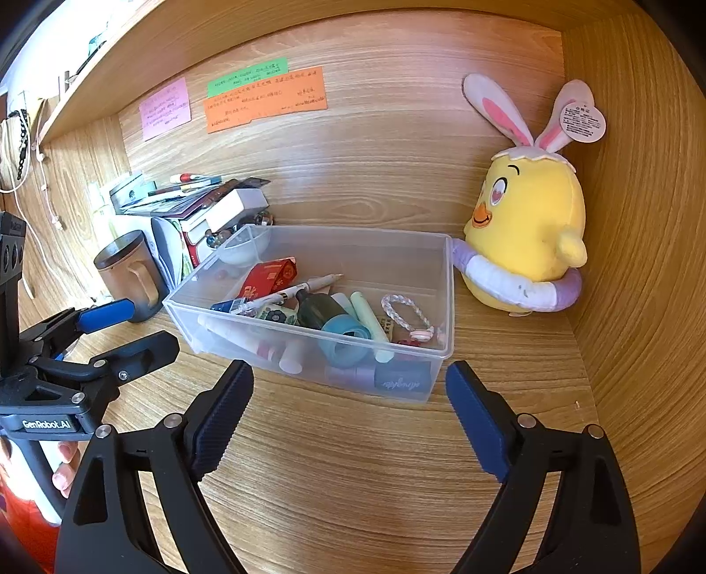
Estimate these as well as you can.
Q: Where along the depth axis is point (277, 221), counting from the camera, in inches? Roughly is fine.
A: 17
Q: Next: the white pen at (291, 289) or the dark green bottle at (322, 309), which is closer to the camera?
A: dark green bottle
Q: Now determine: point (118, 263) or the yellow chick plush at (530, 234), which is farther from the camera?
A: point (118, 263)
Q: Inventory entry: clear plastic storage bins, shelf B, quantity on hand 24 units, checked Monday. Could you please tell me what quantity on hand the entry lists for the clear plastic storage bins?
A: The entry lists 24 units on hand.
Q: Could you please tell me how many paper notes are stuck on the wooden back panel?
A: There are three paper notes on the back panel.
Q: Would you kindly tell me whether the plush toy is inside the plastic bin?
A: No, it isn't.
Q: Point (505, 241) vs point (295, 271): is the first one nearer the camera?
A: Yes.
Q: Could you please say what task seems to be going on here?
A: Grippers seem to be reaching toward a clear plastic bin of small items, perhaps to move it or sort its contents.
